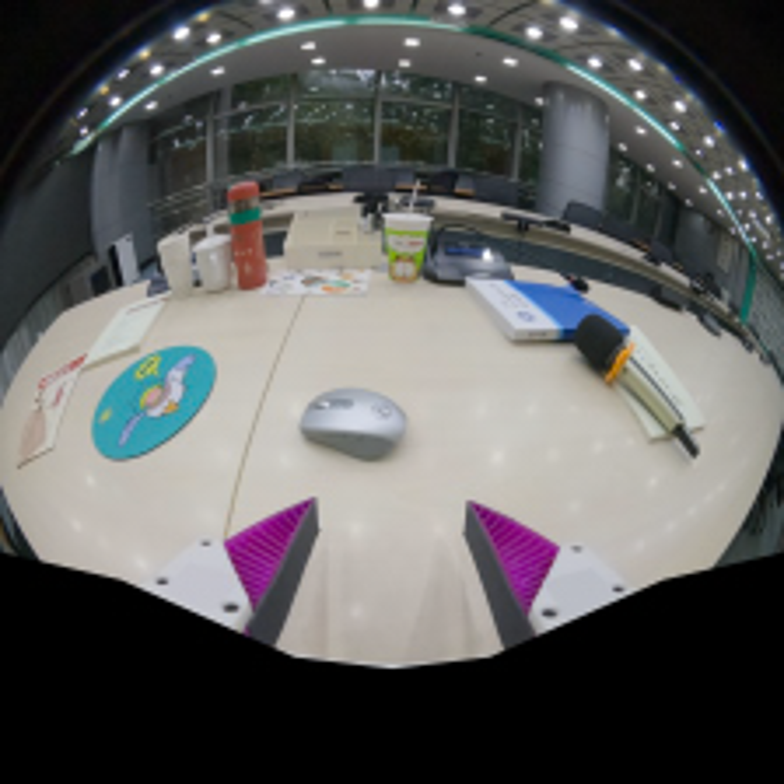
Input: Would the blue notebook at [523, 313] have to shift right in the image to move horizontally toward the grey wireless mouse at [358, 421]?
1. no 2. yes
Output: 1
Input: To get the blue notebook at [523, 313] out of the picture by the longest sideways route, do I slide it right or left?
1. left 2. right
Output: 1
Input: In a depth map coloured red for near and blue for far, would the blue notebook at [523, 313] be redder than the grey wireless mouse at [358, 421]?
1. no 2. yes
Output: 1
